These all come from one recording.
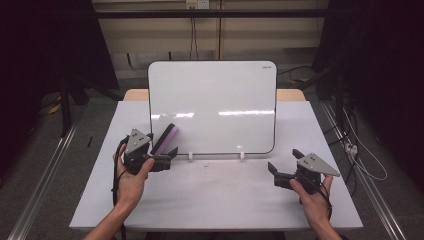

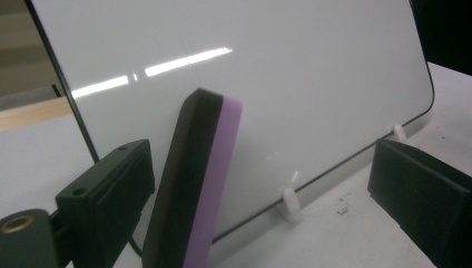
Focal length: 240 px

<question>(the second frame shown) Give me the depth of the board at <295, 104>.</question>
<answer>about 0.221 meters</answer>
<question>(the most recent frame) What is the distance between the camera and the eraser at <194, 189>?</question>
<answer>about 0.122 meters</answer>
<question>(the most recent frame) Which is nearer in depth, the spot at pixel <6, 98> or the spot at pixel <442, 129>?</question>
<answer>the spot at pixel <442, 129></answer>
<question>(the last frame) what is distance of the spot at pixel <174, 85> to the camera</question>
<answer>about 0.177 meters</answer>
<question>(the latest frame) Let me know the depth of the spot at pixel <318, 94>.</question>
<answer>about 0.232 meters</answer>
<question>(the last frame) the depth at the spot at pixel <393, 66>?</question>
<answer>about 0.287 meters</answer>
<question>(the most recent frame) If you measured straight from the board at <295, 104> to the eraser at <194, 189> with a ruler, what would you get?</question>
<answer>about 0.136 meters</answer>
